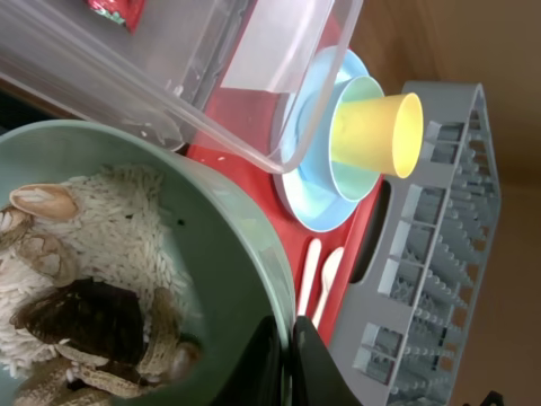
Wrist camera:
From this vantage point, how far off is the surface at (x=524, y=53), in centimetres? 54.4
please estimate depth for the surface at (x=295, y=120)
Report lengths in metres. 0.197
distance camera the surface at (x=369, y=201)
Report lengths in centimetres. 47.8
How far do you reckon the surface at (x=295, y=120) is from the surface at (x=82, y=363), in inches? 5.7
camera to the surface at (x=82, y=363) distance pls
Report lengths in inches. 4.9
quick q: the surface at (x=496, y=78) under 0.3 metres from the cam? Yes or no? no
